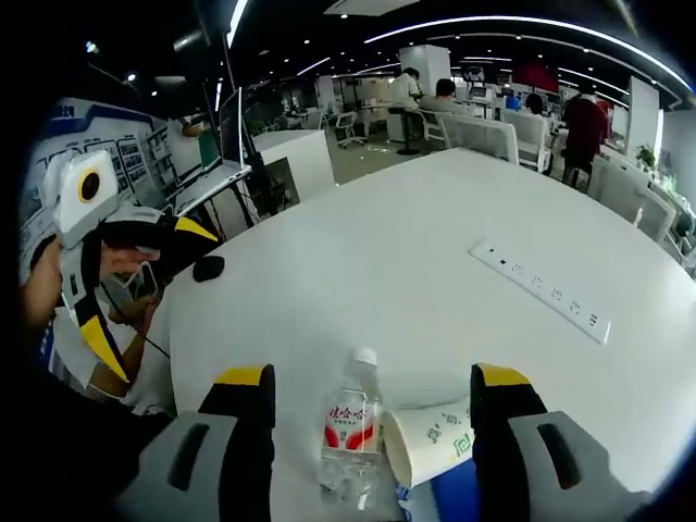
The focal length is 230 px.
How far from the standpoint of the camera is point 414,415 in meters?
0.148

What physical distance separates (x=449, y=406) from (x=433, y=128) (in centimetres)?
294.8

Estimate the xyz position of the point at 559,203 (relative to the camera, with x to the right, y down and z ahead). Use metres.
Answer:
(0.558, -0.179, 0.476)

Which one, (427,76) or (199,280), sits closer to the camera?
(199,280)

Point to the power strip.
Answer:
(541,290)

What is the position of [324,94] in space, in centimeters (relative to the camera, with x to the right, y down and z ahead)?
(-102.0, -407.1, 426.3)

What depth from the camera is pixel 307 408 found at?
0.742 ft

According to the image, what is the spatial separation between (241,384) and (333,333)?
0.229m

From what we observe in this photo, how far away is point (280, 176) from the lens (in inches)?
67.37

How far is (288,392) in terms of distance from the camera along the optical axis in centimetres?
24.3

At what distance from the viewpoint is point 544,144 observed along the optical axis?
4.801 feet

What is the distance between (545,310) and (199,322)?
1.946 feet

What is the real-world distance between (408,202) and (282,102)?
5487 mm

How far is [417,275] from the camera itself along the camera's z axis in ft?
1.183

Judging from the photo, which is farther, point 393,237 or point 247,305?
point 393,237

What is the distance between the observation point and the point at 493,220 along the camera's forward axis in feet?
1.463

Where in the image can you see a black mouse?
[207,266]

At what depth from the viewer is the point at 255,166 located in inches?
26.72

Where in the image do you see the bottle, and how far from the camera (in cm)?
(350, 431), 16.0 cm

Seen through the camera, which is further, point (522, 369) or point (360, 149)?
point (360, 149)
